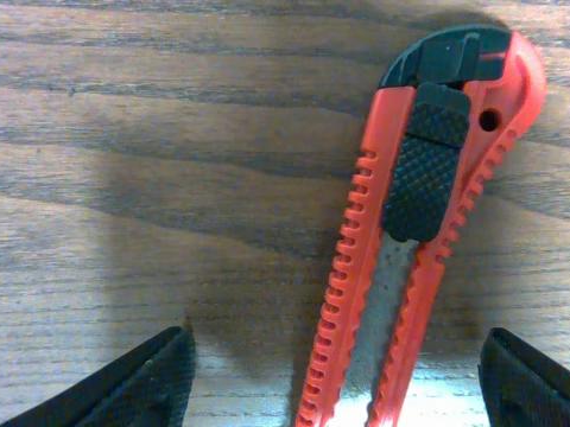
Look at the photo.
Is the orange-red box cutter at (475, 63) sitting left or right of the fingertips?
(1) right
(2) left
1
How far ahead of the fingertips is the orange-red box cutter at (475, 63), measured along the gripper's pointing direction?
20 millimetres
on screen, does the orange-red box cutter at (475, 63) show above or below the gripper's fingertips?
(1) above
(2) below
1
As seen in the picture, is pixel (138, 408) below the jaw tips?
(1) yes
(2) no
1
